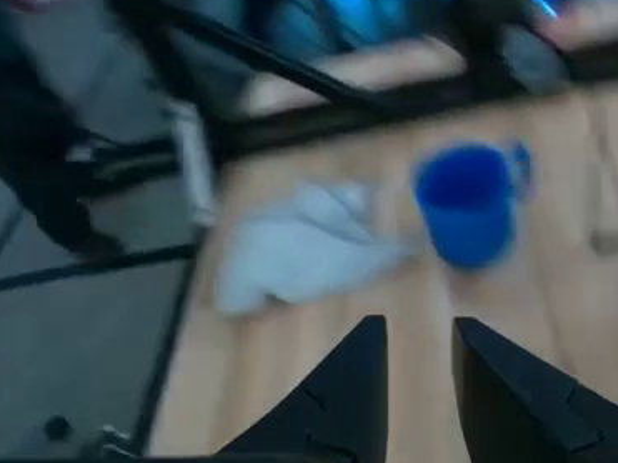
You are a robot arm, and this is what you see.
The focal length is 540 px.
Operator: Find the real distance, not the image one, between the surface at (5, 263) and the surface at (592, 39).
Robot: Straight line: 236.6cm.
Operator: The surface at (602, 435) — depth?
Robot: That's 5.9cm.
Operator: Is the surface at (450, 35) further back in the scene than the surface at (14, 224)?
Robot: Nope.
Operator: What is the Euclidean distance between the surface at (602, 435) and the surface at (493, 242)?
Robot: About 44.0cm.
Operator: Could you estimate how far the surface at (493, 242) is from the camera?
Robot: I'd say 47.7cm.
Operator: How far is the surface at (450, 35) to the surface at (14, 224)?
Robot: Best guess: 239.9cm.
